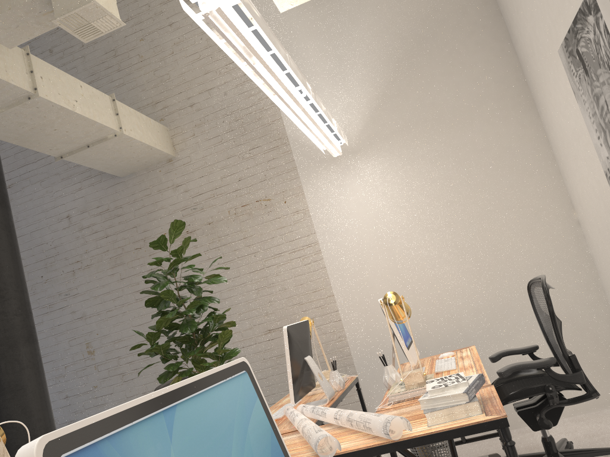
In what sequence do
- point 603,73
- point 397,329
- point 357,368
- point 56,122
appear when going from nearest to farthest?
1. point 603,73
2. point 397,329
3. point 56,122
4. point 357,368

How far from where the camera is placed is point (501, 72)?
423 centimetres

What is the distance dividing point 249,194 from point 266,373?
1577mm

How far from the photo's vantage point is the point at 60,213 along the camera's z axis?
5207 mm

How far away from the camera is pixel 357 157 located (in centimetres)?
448

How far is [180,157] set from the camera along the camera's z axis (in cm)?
491

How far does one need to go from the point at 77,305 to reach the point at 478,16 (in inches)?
174

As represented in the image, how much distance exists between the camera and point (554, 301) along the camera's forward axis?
13.1ft

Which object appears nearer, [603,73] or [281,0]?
[603,73]

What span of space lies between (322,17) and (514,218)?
239 cm

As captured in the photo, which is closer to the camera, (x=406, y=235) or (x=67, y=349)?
(x=406, y=235)

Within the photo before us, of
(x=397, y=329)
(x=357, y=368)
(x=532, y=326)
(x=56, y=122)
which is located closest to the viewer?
(x=397, y=329)

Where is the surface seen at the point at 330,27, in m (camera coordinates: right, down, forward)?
(0.22, -1.84, 4.63)

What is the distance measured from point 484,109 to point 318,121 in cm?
157

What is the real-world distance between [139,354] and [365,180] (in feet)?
8.87

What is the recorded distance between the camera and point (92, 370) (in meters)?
4.98

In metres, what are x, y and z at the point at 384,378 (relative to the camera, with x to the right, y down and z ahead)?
(0.43, 0.77, 2.86)

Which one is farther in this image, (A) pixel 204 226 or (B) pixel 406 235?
(A) pixel 204 226

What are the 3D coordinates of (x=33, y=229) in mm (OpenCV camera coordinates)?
(-2716, -67, 5276)

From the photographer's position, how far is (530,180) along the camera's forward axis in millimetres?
4112

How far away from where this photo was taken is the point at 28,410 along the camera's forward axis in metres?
3.66

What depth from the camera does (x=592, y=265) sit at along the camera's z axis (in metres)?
3.96

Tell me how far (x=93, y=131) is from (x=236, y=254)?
155cm
